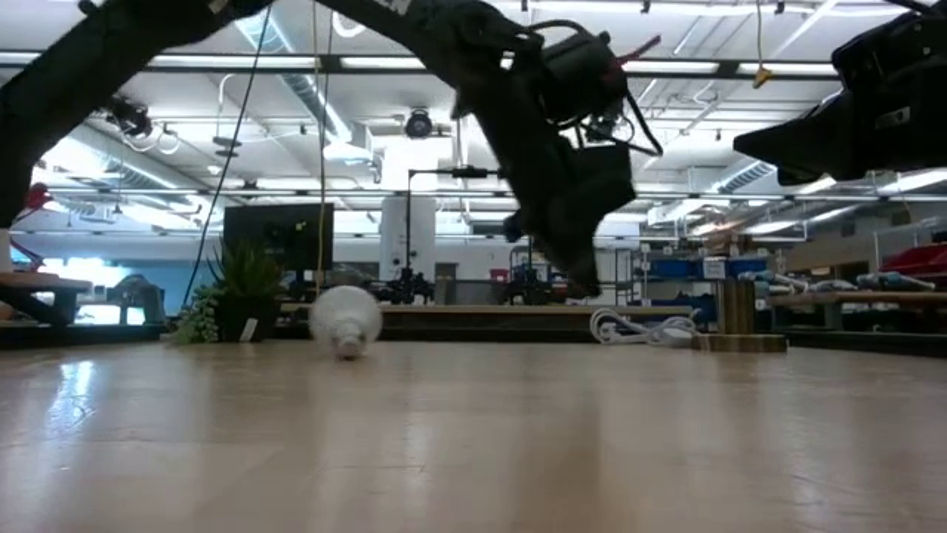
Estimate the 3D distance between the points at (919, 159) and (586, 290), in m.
0.25
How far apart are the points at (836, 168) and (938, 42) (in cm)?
10.3
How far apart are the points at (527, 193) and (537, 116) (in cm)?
6.6
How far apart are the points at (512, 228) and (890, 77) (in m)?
0.31
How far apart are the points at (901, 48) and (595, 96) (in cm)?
21.8
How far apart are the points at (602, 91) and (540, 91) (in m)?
0.06
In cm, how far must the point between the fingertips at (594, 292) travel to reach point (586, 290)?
1.2
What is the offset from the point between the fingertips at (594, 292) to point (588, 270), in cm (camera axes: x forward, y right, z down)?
-1.3, -0.9, -2.1
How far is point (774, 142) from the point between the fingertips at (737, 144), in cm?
2.7
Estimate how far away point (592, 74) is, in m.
0.42
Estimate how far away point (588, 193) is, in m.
0.35
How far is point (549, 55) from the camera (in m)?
0.44
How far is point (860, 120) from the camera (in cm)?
35.9
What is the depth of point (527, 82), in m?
0.42
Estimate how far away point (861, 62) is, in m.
0.38
